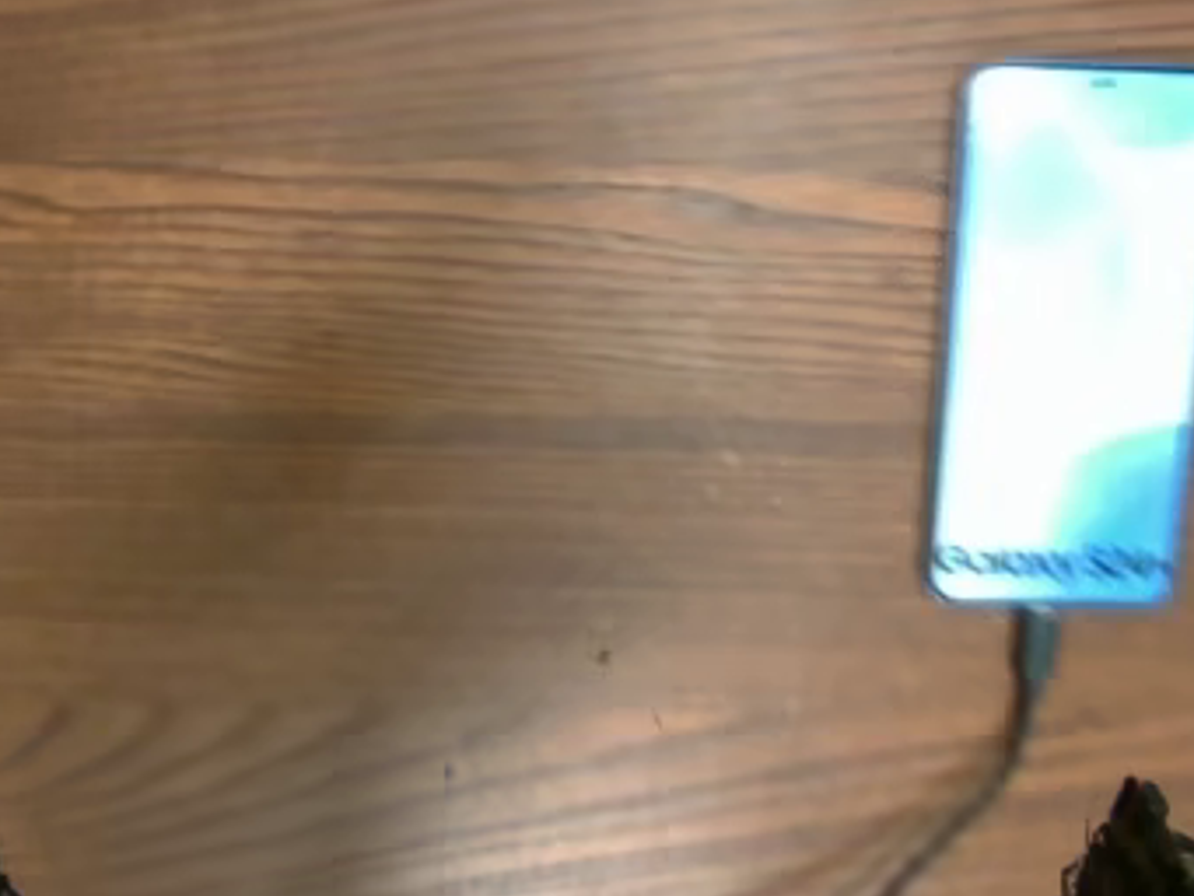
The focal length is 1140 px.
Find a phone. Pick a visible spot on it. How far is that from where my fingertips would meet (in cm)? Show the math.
Where the fingertips would meet: at (548, 873), depth ≈ 9.5 cm
Phone: at (1097, 141), depth ≈ 32.1 cm
Ahead = object depth - fingertip depth = 32.1 - 9.5 = 22.6 cm
Right of the fingertips ≈ 15.3 cm
Down from the fingertips ≈ -12.7 cm
Total distance = √(ahead² + right² + down²) = √(22.6² + 15.3² + (-12.7)²) = 30.1 cm
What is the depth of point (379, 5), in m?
0.317
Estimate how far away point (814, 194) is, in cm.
32.9
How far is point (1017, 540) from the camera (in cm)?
34.1
